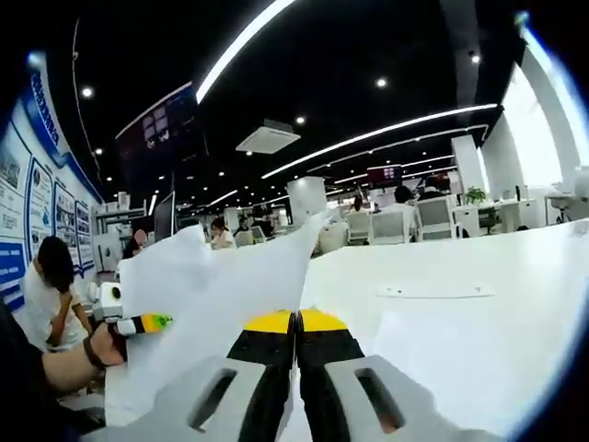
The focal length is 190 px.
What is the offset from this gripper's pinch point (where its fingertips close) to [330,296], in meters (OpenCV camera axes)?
(0.080, 0.131, 0.336)

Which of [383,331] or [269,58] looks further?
[269,58]

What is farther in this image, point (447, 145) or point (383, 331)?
point (447, 145)

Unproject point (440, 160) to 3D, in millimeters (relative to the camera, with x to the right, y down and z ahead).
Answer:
(4832, -2095, 4860)

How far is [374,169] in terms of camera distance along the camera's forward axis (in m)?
2.801

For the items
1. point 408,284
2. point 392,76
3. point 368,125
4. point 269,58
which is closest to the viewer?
point 408,284

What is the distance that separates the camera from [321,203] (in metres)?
5.541

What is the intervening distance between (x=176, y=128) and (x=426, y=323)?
990 mm

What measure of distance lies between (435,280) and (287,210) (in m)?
5.099

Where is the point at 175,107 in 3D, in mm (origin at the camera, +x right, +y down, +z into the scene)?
(-500, -487, 588)

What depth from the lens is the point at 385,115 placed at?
336.6 centimetres

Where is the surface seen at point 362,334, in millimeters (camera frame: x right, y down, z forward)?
(113, 186, 273)

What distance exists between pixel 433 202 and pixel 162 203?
2336 millimetres

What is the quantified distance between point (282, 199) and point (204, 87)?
3.961 m

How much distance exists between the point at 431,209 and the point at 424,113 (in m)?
2.936

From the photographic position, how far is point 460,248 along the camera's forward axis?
1.776 ft

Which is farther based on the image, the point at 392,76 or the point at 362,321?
the point at 392,76

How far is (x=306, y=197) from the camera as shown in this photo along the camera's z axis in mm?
5488

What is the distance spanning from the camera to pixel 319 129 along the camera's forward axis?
12.648ft

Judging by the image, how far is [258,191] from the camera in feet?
17.625

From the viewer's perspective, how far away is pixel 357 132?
4079 millimetres

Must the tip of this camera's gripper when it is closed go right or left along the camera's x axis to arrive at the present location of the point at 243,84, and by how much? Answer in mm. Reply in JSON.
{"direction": "left", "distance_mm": 750}

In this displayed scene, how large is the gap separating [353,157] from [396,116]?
88.06 inches

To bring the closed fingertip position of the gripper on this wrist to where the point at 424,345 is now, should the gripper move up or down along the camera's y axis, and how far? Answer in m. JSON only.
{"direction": "down", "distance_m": 0.121}

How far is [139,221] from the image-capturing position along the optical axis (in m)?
3.579

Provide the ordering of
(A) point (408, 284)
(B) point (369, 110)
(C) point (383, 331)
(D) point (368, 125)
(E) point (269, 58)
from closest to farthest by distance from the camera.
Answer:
(C) point (383, 331)
(A) point (408, 284)
(E) point (269, 58)
(B) point (369, 110)
(D) point (368, 125)

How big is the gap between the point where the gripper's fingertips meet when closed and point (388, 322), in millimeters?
252
